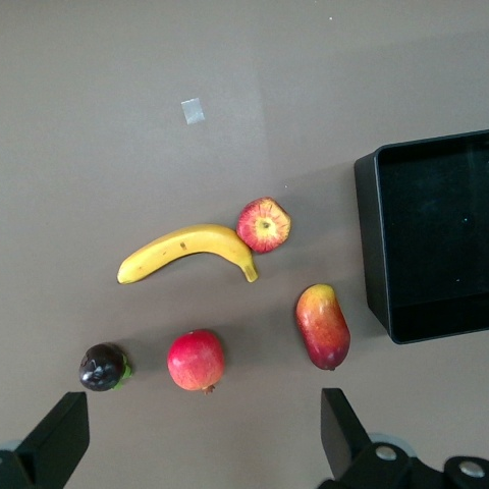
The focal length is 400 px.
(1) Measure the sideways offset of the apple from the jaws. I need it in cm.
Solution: 4.9 cm to the right
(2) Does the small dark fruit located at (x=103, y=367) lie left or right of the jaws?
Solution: Left
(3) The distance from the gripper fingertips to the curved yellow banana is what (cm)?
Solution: ~36.3 cm
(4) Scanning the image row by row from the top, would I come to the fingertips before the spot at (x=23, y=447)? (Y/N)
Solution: Y
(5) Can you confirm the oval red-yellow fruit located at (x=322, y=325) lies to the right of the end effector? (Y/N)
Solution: Y
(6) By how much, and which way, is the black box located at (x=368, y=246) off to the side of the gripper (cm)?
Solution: 19.3 cm to the right
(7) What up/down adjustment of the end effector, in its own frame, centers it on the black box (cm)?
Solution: 3.4 cm up
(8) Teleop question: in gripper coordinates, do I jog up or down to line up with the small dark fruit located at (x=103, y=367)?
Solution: Down
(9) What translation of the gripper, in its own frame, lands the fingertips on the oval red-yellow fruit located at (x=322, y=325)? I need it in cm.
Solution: 13.0 cm to the right, 7.2 cm down and 36.0 cm forward
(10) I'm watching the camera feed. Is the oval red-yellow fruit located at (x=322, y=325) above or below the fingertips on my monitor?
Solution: Above
